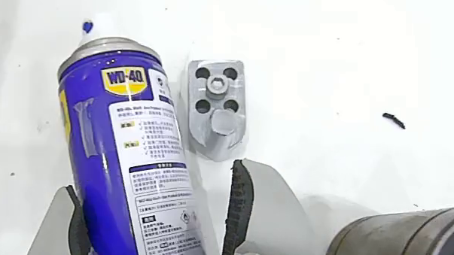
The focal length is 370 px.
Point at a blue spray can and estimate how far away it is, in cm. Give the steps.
Pixel: (131, 174)
Edges: (75, 182), (184, 159)
Size in pixels = sqrt((184 - 75)**2 + (182 - 159)**2) = 111 px
Physical size ~ 3.5 cm
Distance = focal length * physical size / size in pixels = 370 * 3.5 / 111 = 11.7 cm
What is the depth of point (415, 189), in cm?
16.6
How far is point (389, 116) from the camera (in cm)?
17.0
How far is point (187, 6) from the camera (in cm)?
17.9
